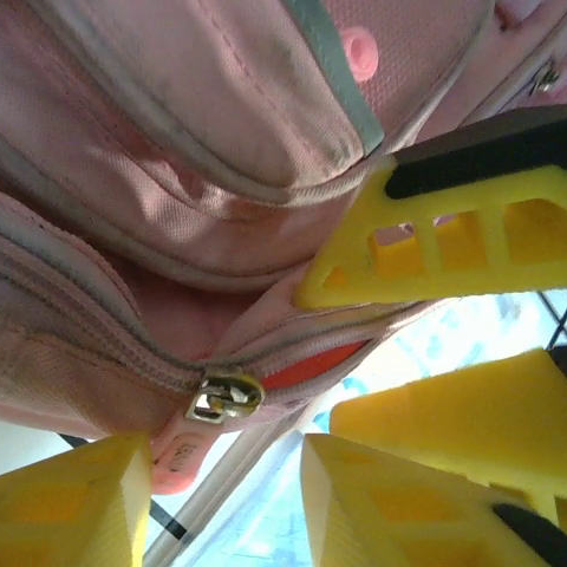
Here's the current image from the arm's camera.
Question: In gripper coordinates, how is the backpack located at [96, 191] offset from the fingertips? Answer in cm. No need to be exact.
Answer: left: 3 centimetres, up: 4 centimetres and forward: 3 centimetres

